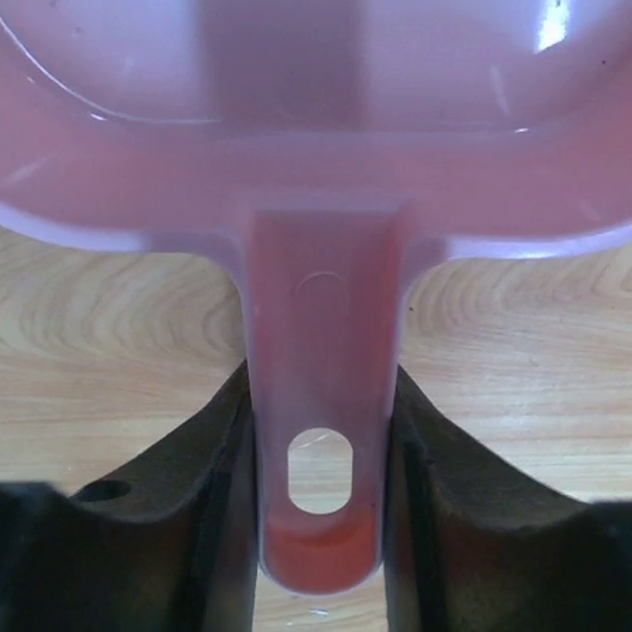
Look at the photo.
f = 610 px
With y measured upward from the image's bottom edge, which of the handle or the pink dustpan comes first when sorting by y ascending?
the handle
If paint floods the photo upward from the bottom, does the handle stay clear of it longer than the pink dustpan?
no
